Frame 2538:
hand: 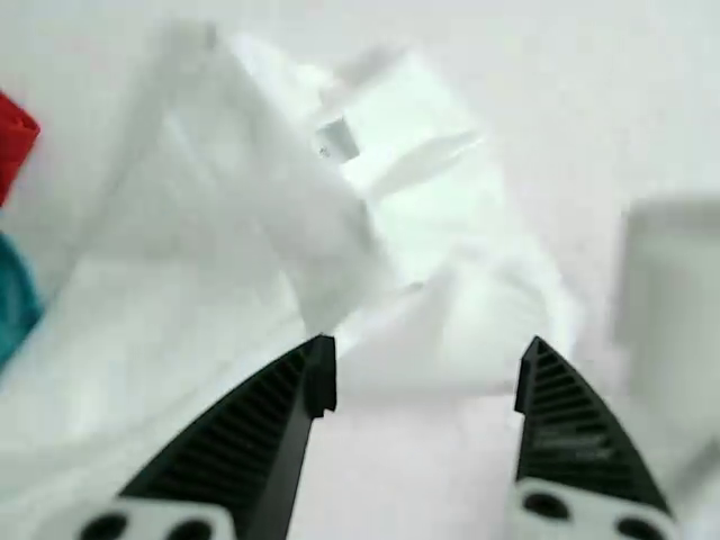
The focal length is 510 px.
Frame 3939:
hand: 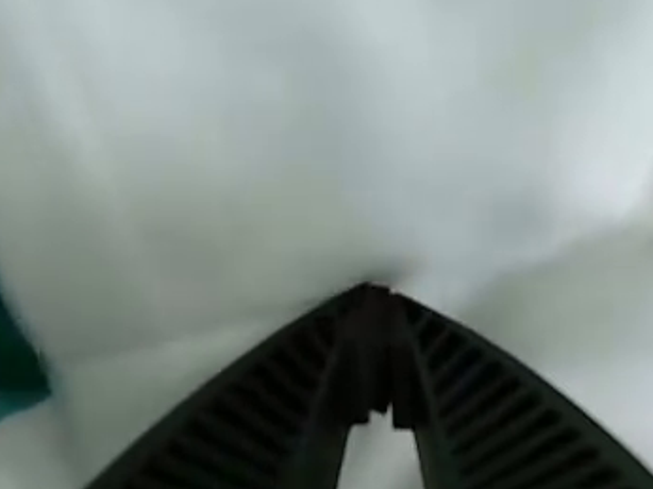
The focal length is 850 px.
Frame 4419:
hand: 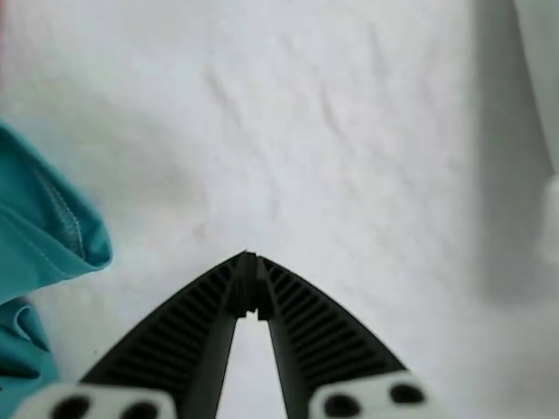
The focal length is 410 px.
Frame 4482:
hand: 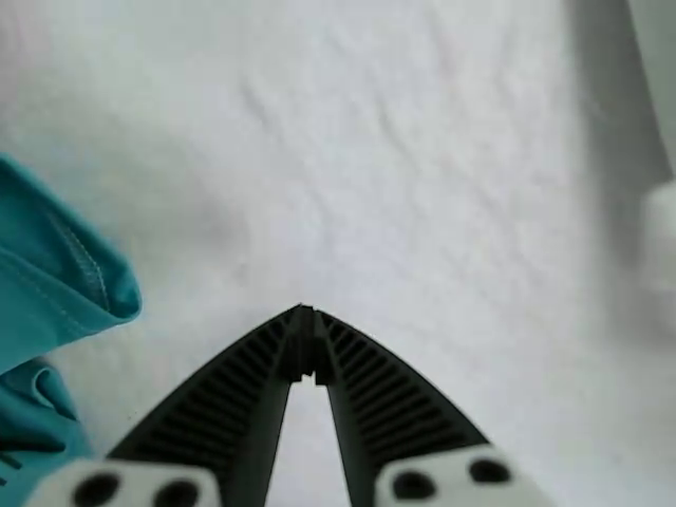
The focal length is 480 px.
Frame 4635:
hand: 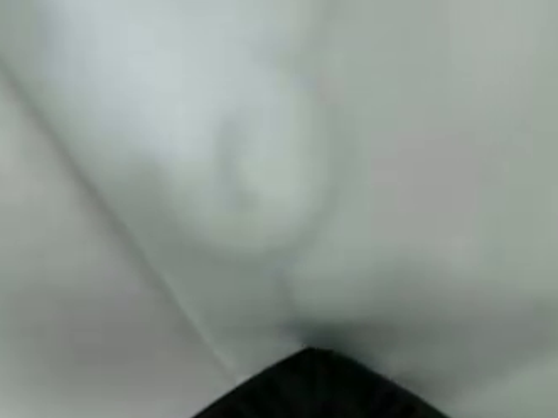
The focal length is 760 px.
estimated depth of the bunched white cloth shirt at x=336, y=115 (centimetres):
11.4
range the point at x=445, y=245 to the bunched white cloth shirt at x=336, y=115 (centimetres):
2.7
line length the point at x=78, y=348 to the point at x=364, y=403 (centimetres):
5.1
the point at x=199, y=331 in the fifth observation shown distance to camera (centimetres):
13.0
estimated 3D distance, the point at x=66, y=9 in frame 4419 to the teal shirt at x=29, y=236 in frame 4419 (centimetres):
7.6
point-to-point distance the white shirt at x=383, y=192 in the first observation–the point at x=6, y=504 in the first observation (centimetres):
22.4
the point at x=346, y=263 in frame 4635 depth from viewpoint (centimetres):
12.3
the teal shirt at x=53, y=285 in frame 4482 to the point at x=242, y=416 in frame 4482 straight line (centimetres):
8.3
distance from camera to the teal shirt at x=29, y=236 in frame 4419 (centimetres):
13.9
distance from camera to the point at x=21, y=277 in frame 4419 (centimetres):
15.0
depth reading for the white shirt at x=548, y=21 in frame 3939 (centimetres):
10.7
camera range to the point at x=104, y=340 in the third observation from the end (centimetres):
18.0
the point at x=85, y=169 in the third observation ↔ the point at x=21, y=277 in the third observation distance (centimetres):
4.6
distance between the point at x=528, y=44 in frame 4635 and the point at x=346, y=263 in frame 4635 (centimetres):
4.3
